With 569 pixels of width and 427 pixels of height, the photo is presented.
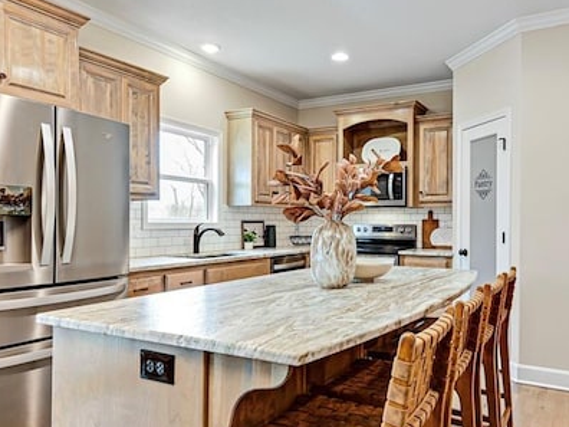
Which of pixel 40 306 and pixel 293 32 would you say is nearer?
pixel 40 306

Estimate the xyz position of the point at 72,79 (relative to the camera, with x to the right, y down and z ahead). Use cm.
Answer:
(-124, -79, 300)

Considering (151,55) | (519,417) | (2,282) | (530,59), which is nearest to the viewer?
(2,282)

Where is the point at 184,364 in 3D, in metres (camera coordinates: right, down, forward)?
(-0.27, 0.41, 1.33)

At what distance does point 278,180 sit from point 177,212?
259 centimetres

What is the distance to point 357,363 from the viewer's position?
1982 mm

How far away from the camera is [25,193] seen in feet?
7.97

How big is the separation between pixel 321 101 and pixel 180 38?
231 centimetres

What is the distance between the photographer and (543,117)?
3394 mm

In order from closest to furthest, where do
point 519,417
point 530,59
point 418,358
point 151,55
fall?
point 418,358 < point 519,417 < point 530,59 < point 151,55

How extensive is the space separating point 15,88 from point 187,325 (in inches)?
79.1

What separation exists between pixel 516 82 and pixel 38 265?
11.2 ft

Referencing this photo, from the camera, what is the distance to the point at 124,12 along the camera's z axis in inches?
142

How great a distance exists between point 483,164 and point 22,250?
3430 mm

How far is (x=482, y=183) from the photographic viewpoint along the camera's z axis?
4.02m

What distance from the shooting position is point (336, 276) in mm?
2100

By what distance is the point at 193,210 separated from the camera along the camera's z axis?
186 inches

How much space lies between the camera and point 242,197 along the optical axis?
4934mm

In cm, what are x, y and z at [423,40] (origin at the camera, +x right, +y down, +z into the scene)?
(119, -147, 400)

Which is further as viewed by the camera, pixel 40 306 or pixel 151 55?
pixel 151 55

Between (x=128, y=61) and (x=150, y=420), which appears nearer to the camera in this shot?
(x=150, y=420)

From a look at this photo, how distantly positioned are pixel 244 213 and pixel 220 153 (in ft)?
2.38

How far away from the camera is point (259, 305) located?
5.72ft
